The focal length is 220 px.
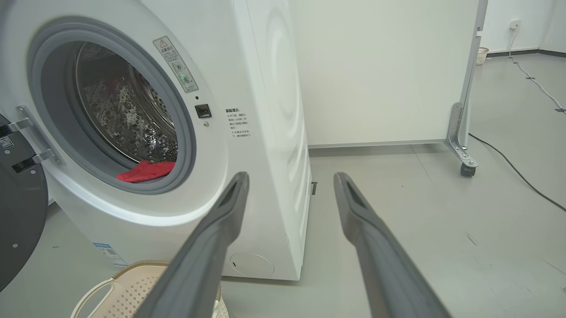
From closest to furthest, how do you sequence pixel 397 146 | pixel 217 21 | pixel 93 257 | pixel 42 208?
pixel 217 21
pixel 42 208
pixel 93 257
pixel 397 146

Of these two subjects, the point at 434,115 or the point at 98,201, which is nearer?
the point at 98,201

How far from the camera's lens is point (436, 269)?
1.671 ft

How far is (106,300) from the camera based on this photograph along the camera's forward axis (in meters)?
0.456

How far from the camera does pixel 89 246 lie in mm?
786

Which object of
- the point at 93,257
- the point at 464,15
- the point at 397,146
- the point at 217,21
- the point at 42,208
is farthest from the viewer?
the point at 397,146

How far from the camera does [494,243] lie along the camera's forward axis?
1.747ft

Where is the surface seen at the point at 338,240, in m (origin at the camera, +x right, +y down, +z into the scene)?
(0.177, 0.196, 0.637)

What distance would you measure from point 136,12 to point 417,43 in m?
0.812

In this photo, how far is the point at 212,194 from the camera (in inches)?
16.49

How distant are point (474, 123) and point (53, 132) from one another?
1.627 metres

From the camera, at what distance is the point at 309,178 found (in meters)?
0.793

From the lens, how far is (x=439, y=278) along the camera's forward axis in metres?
0.490

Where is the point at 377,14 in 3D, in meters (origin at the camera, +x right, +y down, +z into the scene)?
(0.319, -0.517, 0.680)

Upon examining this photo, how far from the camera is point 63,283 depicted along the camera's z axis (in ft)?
2.177

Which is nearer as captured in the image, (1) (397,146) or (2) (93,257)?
(2) (93,257)

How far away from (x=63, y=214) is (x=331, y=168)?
129.8cm

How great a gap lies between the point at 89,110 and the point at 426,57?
98.8 cm

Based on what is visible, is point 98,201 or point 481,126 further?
point 481,126

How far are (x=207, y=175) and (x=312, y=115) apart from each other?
24.99 inches

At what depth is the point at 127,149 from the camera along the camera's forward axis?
52.9 centimetres

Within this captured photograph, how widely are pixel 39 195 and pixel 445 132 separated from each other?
1.258m

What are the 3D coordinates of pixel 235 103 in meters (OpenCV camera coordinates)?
(-0.059, -0.098, 0.297)
